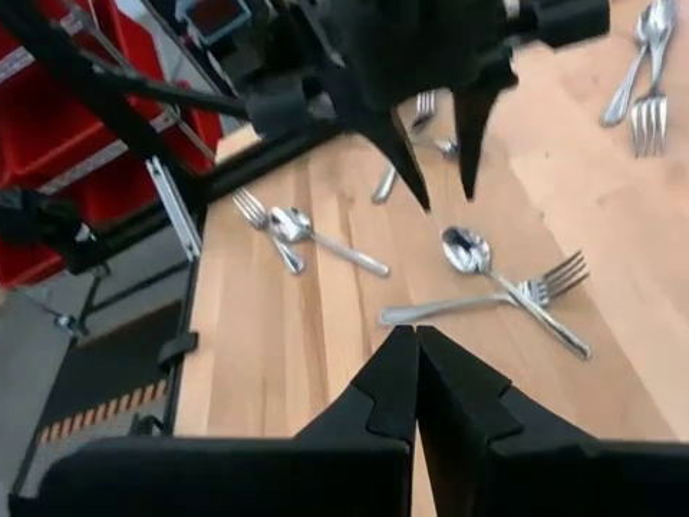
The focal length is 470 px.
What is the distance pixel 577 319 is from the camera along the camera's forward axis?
34.6 centimetres

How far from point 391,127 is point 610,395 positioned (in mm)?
233

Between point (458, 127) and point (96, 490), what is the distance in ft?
0.832

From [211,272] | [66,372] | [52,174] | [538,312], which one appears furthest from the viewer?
[66,372]

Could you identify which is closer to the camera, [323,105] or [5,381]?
[323,105]

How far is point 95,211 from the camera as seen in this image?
5.933 feet

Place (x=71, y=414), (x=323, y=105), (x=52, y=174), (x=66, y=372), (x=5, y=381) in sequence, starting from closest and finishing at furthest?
(x=323, y=105) → (x=52, y=174) → (x=71, y=414) → (x=66, y=372) → (x=5, y=381)

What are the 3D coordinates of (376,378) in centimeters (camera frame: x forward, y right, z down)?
(7.5, 0.5, 2.0)

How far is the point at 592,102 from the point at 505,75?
0.302 meters

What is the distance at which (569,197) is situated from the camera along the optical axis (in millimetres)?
417

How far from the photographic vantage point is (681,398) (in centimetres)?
28.1

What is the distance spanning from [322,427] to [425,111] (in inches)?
23.28

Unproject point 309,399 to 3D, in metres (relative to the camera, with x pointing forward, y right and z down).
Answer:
(0.426, -0.031, 0.130)

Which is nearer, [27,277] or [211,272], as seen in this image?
[211,272]

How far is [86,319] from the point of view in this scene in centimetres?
245.5

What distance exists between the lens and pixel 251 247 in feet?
2.034

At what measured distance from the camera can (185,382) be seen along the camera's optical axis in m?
0.525

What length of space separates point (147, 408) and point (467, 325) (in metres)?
1.727

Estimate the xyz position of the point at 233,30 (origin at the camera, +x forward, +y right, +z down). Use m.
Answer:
(2.469, -0.580, -1.196)

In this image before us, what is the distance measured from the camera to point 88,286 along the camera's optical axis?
8.677ft

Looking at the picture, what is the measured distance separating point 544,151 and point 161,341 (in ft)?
6.218

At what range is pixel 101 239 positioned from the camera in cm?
80.0

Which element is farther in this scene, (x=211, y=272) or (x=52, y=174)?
(x=52, y=174)
